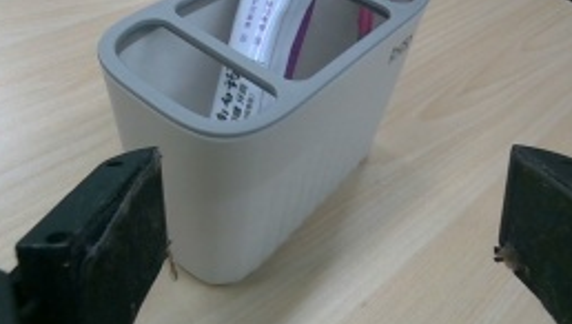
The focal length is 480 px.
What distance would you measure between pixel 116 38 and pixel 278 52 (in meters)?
0.065

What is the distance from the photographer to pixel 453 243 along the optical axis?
0.269m

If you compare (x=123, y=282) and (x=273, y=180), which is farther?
(x=273, y=180)

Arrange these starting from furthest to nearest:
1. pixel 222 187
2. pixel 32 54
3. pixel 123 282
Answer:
pixel 32 54, pixel 222 187, pixel 123 282

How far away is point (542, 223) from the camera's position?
0.086m

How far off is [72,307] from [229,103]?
0.457 feet

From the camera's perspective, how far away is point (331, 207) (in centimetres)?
27.5

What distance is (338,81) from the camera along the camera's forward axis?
0.588ft

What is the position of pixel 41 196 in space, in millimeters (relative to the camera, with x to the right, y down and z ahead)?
(-130, 18, 259)

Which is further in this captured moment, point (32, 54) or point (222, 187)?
point (32, 54)

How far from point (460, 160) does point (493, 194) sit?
30 millimetres

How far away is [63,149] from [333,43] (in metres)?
0.166

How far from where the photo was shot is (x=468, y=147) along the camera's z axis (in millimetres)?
322

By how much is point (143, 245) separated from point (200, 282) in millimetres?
153

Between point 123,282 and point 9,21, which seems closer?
point 123,282

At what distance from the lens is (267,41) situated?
0.198 metres

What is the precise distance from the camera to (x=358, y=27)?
0.229 m

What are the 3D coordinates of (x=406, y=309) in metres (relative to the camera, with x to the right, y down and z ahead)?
(0.060, 0.073, 0.240)

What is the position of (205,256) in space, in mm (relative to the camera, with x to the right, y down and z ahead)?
(-36, 41, 215)

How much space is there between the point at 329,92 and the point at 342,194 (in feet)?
0.381

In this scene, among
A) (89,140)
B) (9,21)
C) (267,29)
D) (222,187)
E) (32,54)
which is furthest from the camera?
(9,21)

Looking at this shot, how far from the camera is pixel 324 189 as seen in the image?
259mm

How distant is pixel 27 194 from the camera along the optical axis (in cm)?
25.8
